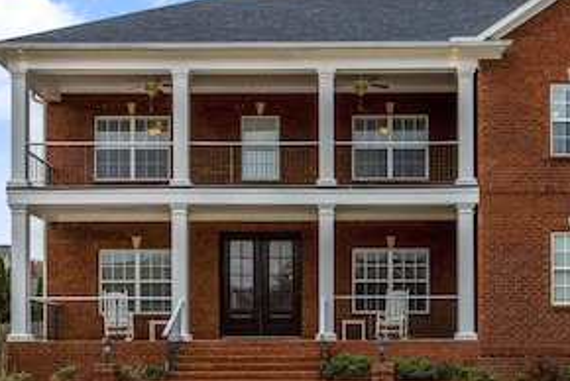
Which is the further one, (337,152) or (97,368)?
(337,152)

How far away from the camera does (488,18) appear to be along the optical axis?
23091mm

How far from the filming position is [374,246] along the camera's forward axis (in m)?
24.4

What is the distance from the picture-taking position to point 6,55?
22.5 m

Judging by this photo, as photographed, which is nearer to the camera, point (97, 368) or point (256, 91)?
point (97, 368)

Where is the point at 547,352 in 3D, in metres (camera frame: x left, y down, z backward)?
(-4.84, 3.01, -21.16)

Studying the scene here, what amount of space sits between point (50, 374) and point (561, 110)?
34.9ft

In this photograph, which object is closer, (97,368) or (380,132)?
(97,368)

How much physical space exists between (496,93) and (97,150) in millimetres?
8698

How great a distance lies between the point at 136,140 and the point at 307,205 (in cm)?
455

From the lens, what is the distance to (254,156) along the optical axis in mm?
24672

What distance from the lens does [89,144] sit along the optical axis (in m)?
23.1

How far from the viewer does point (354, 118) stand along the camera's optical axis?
24.5 m

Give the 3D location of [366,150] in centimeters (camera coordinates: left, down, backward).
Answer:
(-172, -85, -2442)

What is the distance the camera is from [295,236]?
2479 cm

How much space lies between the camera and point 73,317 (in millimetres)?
24986

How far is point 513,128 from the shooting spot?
70.8 ft

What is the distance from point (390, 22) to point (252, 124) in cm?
381

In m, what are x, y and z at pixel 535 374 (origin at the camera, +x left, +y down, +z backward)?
(-4.51, 3.32, -20.67)

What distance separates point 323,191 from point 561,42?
5355mm

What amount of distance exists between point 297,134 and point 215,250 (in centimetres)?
300
